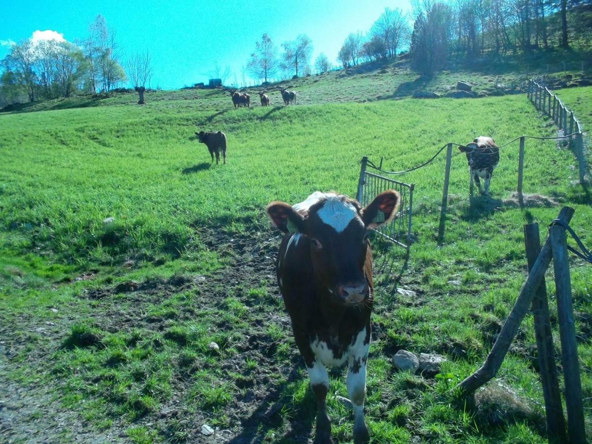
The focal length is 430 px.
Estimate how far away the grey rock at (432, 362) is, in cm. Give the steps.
Endpoints: (417, 357), (446, 360)
Physical size ~ 33.6 cm
Size in the image = sqrt((446 - 417)**2 + (360 - 357)**2) = 29 px
Depth = focal length * physical size / size in the image = 430 * 33.6 / 29 = 498.2 cm
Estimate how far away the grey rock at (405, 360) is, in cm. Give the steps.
Endpoints: (392, 361), (419, 361)
Physical size ~ 32.1 cm
Size in the image = 419 - 392 = 27 px
Depth = focal length * physical size / size in the image = 430 * 32.1 / 27 = 511.2 cm
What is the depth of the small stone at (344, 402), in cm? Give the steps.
Endpoints: (336, 395), (352, 408)
Physical size ~ 22.2 cm
Size in the image = sqrt((352 - 336)**2 + (408 - 395)**2) = 21 px
Depth = focal length * physical size / size in the image = 430 * 22.2 / 21 = 454.6 cm
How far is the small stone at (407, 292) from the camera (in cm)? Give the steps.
Endpoints: (396, 290), (416, 295)
Physical size ~ 34.0 cm
Size in the image = sqrt((416 - 396)**2 + (295 - 290)**2) = 21 px
Depth = focal length * physical size / size in the image = 430 * 34.0 / 21 = 696.2 cm
